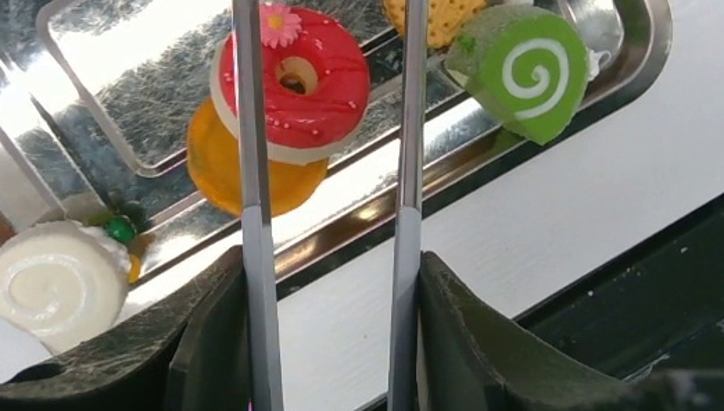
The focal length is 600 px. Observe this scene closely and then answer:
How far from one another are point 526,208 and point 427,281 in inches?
8.55

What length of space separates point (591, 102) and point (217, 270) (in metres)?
0.24

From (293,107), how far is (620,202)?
191 millimetres

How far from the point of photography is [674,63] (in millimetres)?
305

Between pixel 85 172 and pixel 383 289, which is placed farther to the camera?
pixel 383 289

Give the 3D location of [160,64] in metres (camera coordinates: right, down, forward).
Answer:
(-0.093, -0.065, 0.276)

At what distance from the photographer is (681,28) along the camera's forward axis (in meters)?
0.30

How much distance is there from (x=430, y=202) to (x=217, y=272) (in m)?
0.20

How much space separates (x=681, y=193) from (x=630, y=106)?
6.0 centimetres

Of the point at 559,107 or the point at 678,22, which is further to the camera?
the point at 678,22

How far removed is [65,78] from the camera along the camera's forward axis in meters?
0.27

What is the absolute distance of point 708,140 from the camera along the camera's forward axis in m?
0.32

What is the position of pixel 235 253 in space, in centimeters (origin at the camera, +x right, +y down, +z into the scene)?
(-2.7, 1.0, 12.9)

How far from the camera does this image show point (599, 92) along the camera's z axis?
299mm

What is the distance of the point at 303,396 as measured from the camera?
0.34 m

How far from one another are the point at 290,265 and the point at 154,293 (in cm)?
7.1

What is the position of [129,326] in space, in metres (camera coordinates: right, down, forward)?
(-0.036, 0.019, 0.092)

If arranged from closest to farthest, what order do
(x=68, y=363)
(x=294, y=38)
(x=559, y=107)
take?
(x=68, y=363)
(x=294, y=38)
(x=559, y=107)

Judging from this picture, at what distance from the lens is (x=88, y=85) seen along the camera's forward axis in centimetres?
27.5

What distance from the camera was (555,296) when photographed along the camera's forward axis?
0.34 metres

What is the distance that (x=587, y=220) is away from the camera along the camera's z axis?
0.33 m

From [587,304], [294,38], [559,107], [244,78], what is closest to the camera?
[244,78]

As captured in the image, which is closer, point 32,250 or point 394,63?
point 32,250
